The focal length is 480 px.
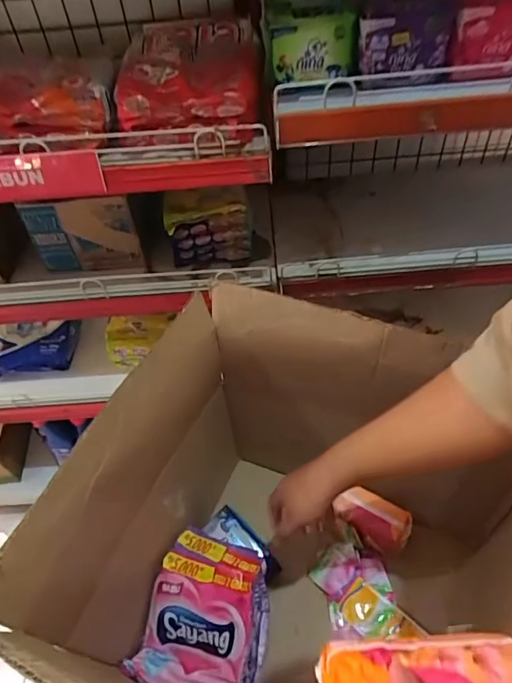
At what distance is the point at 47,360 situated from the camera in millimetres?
1047

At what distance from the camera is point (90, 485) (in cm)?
44.6

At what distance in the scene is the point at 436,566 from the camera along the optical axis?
2.376 ft

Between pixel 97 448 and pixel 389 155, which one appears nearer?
pixel 97 448

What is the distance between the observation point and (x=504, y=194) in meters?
1.110

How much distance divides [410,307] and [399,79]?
586mm

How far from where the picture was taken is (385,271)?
842 millimetres

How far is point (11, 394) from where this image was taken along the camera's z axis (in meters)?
0.995

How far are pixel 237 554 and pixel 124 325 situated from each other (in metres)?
0.569

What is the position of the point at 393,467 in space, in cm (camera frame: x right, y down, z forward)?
(13.3, 12.2, 45.7)

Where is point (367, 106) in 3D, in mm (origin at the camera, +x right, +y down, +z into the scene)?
(144, -303, 628)

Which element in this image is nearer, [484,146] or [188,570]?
[188,570]

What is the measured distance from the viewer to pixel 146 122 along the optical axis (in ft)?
2.130

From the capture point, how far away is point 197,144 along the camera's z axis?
660mm

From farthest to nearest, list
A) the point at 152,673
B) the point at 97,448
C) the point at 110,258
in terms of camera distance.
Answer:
the point at 110,258, the point at 152,673, the point at 97,448

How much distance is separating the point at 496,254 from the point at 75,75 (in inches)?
27.62

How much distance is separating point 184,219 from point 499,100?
0.497 meters

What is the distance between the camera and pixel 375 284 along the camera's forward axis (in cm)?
85.4

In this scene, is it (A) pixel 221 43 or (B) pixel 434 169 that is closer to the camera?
(A) pixel 221 43

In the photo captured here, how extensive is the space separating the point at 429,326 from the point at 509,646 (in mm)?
837

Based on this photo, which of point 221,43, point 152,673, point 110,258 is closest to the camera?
point 152,673

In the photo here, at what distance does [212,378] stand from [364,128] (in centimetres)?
38.5

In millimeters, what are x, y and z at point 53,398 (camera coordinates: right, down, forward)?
(-422, 119, 1004)
